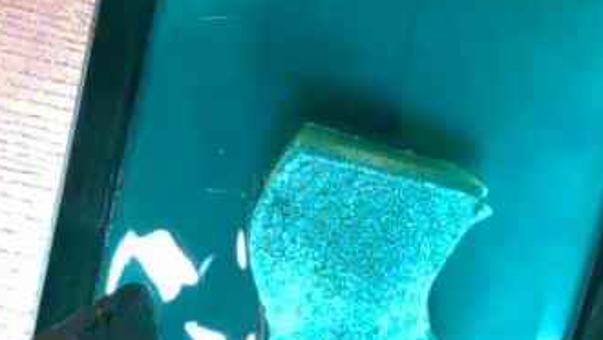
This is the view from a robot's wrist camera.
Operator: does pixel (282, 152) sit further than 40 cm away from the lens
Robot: No.
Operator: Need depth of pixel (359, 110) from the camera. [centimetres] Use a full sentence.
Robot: The distance between the lens and pixel (359, 110) is 20.4 cm.
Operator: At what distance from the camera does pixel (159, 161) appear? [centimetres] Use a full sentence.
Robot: Pixel (159, 161) has a depth from the camera of 20.7 cm.
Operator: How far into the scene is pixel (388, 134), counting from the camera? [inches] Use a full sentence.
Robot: In camera coordinates, pixel (388, 134) has a depth of 8.1 in.
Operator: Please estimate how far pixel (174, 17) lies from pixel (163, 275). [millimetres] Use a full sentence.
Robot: Between pixel (174, 17) and pixel (163, 275), the distance is 88 mm.
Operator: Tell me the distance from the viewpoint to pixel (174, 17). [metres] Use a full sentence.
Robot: Along the camera's viewing axis, pixel (174, 17) is 0.195 m out.
